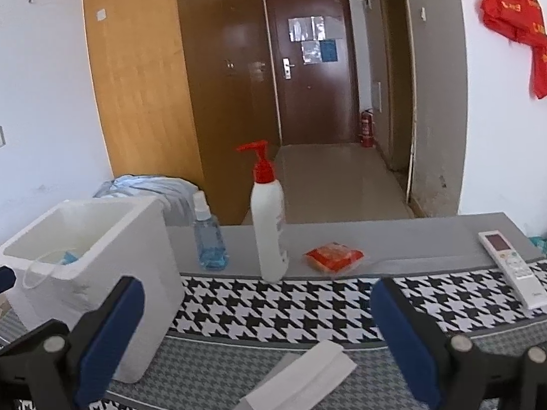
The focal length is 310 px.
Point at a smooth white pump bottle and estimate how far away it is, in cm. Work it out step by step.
Location: (268, 194)
Edge pixels: (251, 214), (284, 208)
Span in the image = √((284 - 251)² + (214 - 208)²) = 34 px
Physical span ≈ 4.3 cm
Depth = focal length · physical span / span in the image = 310 · 4.3 / 34 = 39.2 cm
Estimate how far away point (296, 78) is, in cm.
359.6
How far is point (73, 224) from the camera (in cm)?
38.9
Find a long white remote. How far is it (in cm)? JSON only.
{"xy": [498, 242], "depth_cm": 38.4}
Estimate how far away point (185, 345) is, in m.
0.339
